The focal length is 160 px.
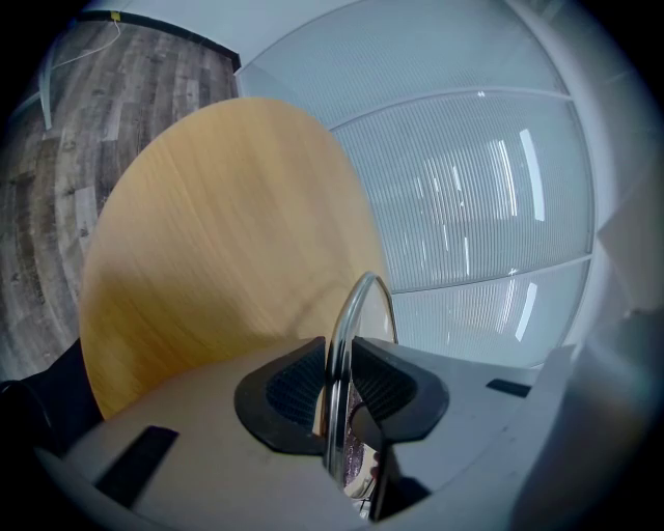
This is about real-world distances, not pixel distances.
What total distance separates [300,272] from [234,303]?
84mm

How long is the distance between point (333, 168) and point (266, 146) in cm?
23.3

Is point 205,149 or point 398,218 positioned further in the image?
point 398,218

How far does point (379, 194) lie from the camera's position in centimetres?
80.2

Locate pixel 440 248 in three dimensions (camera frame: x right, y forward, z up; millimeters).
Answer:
(597, 781, 94)

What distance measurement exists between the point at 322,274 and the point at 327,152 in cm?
30.1

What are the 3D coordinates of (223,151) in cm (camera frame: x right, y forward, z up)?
(-9.2, 9.7, 9.4)

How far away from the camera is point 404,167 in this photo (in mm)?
703

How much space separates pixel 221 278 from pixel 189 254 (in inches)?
1.02

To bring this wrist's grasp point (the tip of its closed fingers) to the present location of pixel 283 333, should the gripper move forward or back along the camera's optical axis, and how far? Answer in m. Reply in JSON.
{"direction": "forward", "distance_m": 0.023}

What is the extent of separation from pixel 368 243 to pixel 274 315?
0.464 metres

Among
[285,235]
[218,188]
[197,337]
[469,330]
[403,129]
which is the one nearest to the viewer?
[197,337]

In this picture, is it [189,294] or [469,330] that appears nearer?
[189,294]

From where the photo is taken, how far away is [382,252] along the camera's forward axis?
82.0cm

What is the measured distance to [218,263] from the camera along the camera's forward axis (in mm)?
91

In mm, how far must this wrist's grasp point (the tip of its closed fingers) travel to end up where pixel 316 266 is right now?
114

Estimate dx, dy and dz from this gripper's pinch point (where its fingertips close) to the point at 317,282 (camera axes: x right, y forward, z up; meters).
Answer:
(-0.029, 0.093, 0.030)

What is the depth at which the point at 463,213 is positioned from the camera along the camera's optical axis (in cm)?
67.1

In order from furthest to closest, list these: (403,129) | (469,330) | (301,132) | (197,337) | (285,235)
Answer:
(469,330)
(403,129)
(301,132)
(285,235)
(197,337)

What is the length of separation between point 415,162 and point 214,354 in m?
0.974

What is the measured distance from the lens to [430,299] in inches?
35.35

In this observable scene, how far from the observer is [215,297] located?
85mm

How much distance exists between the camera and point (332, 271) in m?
0.247

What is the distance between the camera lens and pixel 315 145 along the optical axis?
0.270 metres

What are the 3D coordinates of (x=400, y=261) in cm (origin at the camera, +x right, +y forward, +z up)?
(39.8, 89.2, 1.9)

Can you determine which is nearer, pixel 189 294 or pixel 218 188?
pixel 189 294

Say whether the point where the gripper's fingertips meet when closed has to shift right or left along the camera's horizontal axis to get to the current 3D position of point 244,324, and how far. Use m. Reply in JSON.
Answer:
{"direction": "left", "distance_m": 0.073}
